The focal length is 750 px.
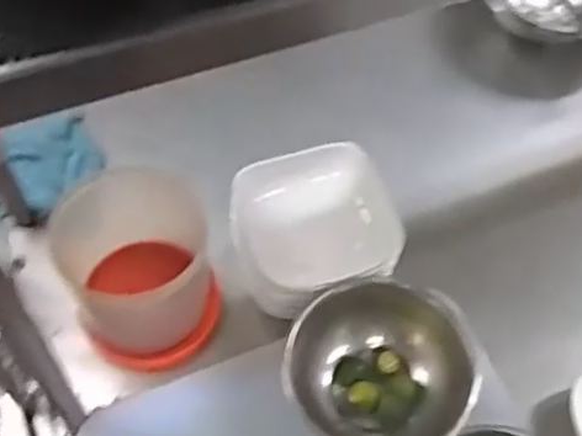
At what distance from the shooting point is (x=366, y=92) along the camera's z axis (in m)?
1.07

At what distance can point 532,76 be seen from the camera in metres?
1.01

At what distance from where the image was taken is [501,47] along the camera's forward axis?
3.426 ft

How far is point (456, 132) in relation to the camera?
104.4 centimetres

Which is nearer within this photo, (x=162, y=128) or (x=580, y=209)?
(x=580, y=209)

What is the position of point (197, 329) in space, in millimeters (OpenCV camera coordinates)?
(-96, 115, 777)

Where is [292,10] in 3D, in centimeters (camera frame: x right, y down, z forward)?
(0.1, -10.2, 36.7)

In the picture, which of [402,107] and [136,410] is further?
[402,107]

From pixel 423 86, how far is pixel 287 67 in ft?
0.64

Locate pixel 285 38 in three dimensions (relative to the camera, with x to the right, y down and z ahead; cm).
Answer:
(-0.3, -9.0, 37.6)

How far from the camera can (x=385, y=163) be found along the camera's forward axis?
107.2 centimetres

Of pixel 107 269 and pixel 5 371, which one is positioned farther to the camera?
pixel 107 269

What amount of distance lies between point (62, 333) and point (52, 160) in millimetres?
199

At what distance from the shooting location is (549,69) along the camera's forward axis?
3.304ft

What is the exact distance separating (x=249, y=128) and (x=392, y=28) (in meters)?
0.25

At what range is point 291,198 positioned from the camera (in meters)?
0.74

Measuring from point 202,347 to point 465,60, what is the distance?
55.6 cm

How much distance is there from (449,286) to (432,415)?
0.602 feet

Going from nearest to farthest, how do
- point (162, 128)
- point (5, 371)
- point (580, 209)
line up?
1. point (5, 371)
2. point (580, 209)
3. point (162, 128)

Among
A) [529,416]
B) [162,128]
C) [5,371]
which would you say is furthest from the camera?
[162,128]

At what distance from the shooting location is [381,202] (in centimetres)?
74.1

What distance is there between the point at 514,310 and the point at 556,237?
10.4 centimetres

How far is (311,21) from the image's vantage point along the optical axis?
0.37 meters
